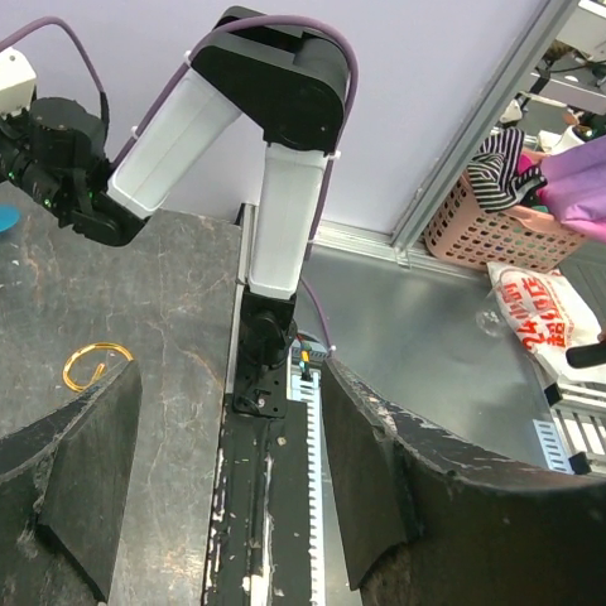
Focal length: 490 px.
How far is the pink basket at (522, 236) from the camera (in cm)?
90.0
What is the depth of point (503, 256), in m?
0.871
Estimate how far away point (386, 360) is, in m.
0.736
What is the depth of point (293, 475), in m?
0.589
